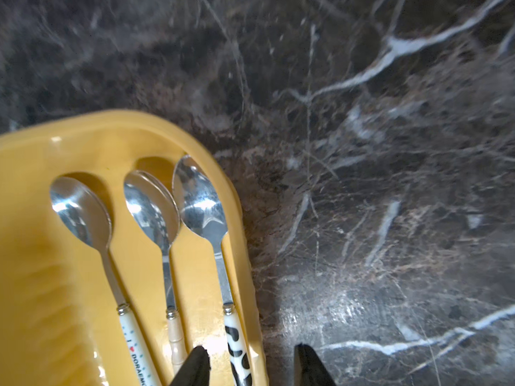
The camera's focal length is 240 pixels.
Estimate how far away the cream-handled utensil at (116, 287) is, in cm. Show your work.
Real size ≈ 13.6 cm
Edge pixels: (64, 176), (151, 359)
Apparent size = √((151 − 64)² + (359 − 176)²) = 203 px
Distance = focal length × real size / apparent size = 240 × 13.6 / 203 = 16.1 cm
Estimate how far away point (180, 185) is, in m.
0.141
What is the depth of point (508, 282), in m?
0.146
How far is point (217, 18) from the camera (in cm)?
14.4
